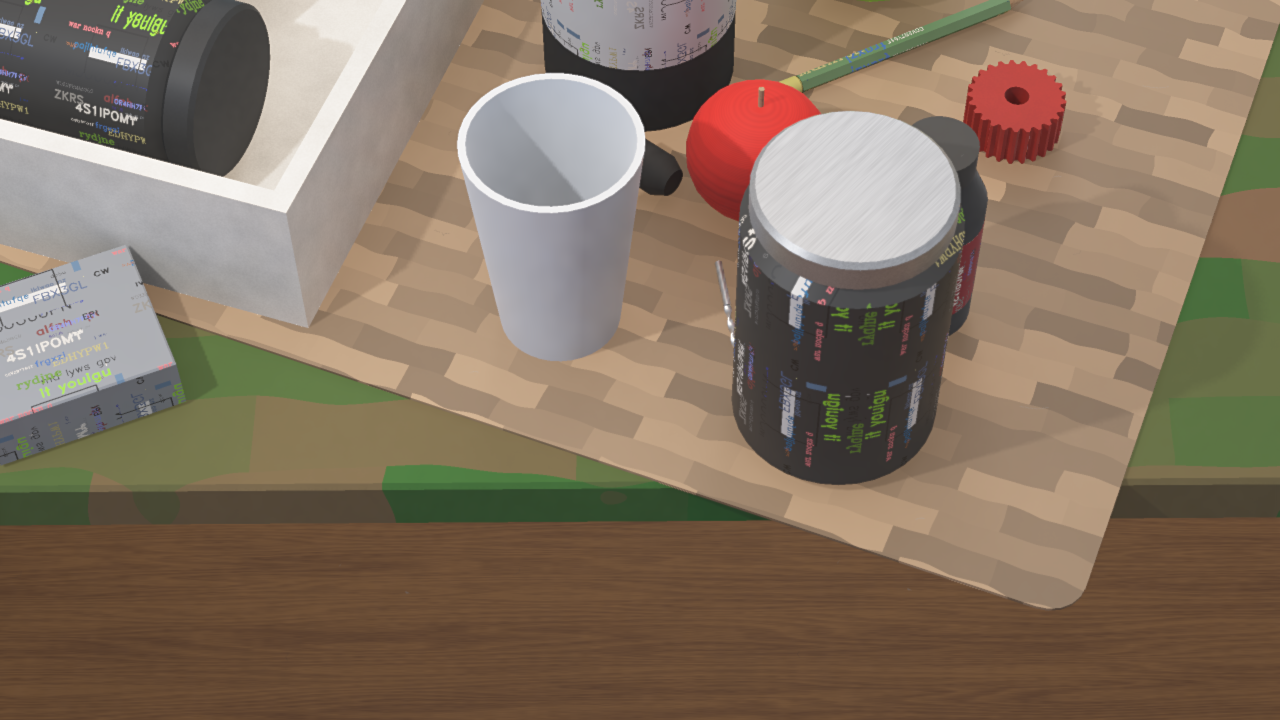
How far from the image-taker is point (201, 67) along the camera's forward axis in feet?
3.23

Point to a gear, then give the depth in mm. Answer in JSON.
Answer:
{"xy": [1015, 111], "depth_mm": 1046}

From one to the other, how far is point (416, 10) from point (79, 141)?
160mm

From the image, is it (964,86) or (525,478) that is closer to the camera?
(525,478)

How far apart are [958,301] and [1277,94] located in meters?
0.21

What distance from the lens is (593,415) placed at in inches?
38.32

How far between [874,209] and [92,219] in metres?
0.34

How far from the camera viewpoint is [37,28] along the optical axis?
99.4 centimetres

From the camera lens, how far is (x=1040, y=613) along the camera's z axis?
171.3 cm

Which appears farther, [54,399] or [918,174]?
[54,399]

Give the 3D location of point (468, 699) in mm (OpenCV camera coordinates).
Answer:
(-122, 241, 1673)

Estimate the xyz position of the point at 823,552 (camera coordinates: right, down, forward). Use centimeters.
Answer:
(13.6, 14.2, 174.5)

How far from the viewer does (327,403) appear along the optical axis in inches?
38.58

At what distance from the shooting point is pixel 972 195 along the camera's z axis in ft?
3.08

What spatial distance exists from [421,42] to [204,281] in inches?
5.78

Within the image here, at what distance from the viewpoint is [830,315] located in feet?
2.82

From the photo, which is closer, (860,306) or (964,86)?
(860,306)

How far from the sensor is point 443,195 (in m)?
1.05
